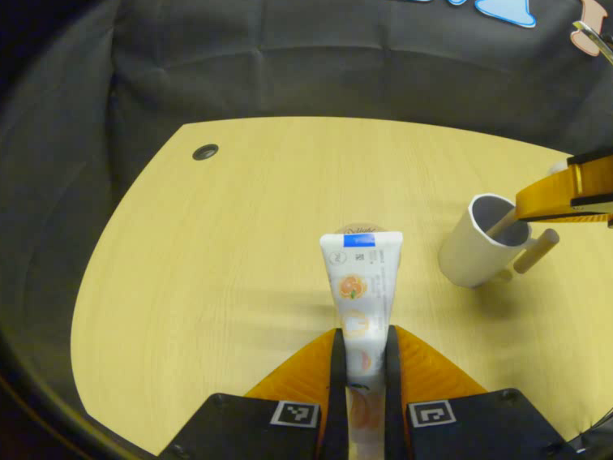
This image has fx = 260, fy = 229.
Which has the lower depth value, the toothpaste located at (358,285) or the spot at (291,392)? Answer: the spot at (291,392)
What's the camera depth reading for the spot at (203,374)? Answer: I'd estimate 25.8 cm.
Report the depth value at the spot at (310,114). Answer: It's about 70.4 cm away.
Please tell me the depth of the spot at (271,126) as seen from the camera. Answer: That's 60.8 cm.
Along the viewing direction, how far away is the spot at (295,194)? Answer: Roughly 44.4 cm from the viewpoint.
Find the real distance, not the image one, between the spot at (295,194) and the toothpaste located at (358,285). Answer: ~34.4 cm
